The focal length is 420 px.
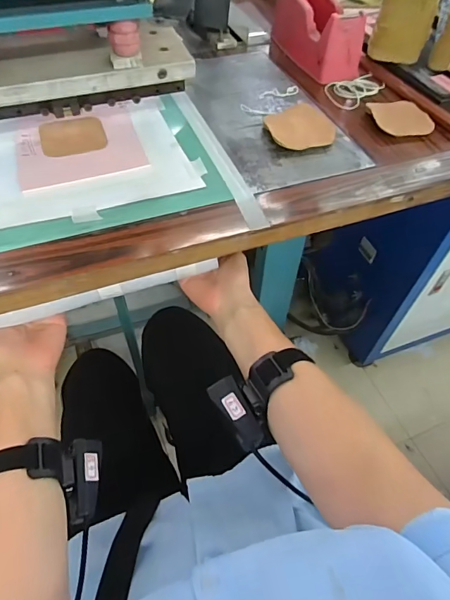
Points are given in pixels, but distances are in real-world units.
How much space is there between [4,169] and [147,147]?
175 mm

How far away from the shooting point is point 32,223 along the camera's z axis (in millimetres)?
447

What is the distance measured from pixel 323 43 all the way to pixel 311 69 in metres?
0.043

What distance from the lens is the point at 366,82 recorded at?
2.153 ft

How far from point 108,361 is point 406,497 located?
51.8cm

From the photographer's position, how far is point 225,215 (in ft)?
1.532

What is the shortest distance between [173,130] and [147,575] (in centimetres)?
51.1

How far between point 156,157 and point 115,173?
0.188ft

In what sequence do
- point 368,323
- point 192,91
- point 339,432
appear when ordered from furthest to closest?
1. point 368,323
2. point 192,91
3. point 339,432

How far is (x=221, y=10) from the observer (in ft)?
2.273

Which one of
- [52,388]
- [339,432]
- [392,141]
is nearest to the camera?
[339,432]

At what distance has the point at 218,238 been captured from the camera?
0.451 meters

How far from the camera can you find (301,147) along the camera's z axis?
0.531m

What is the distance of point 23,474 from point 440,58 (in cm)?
76.0

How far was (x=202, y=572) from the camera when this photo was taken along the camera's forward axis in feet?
0.961

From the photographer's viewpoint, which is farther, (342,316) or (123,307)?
(342,316)

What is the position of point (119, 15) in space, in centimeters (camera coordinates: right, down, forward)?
(-10.5, -28.4, 40.3)

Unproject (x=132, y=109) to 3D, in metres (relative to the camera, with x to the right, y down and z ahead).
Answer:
(-0.131, -0.270, 0.579)

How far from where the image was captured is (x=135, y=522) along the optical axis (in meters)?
0.464

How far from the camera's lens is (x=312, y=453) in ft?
1.214

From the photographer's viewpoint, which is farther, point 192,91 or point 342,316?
point 342,316

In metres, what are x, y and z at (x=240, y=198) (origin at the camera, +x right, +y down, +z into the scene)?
(0.018, -0.119, 0.483)

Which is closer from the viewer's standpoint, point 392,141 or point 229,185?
point 229,185
